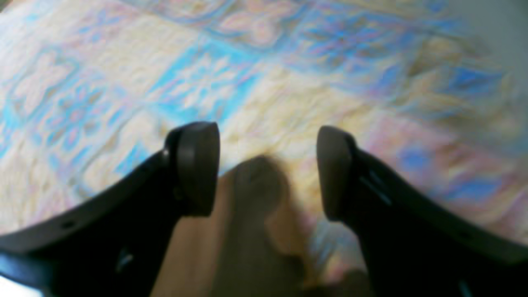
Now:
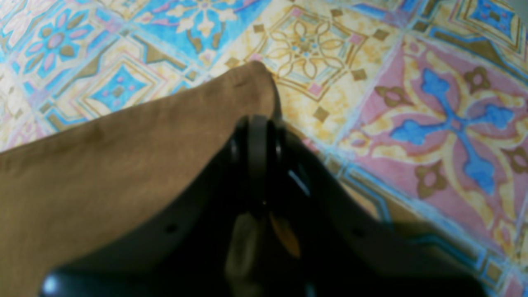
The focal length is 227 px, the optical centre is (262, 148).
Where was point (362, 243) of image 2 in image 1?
on the gripper
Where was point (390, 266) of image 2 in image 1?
on the gripper
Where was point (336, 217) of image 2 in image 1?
on the gripper
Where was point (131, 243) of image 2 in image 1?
on the gripper
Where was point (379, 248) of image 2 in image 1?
on the gripper
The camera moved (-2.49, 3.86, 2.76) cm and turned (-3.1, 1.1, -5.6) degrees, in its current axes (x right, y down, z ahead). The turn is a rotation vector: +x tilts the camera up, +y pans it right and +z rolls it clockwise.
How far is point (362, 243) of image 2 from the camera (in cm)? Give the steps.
Match in image 1: it moves with the camera, so can't triangulate
Depth by eye ≈ 5.3 cm
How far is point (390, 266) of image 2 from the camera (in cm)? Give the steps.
Match in image 1: it moves with the camera, so can't triangulate
Depth by eye ≈ 4.6 cm
